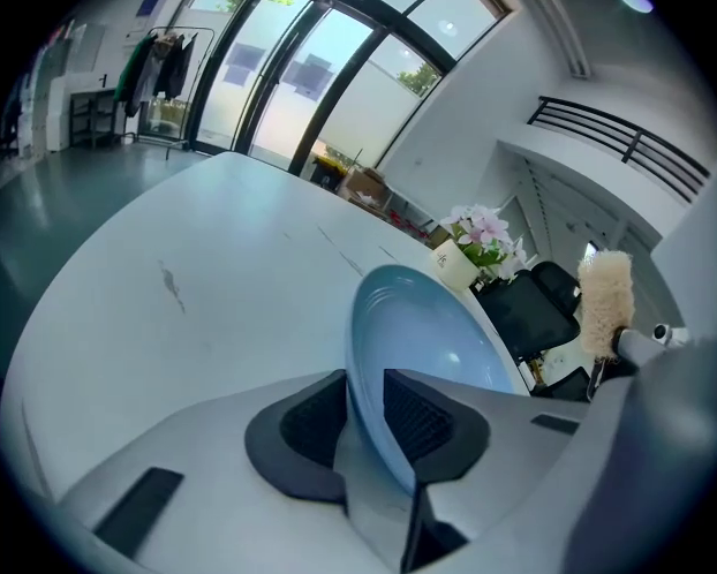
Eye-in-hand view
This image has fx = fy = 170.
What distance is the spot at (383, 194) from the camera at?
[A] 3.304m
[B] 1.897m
[B]

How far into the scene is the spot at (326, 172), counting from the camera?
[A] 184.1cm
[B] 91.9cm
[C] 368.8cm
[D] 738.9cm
[A]

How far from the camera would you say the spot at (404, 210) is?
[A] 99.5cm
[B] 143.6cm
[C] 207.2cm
[C]

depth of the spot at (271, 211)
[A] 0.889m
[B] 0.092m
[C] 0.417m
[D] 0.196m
[D]

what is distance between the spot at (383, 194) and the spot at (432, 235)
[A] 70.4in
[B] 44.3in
[B]

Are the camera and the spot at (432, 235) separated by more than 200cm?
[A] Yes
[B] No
[A]

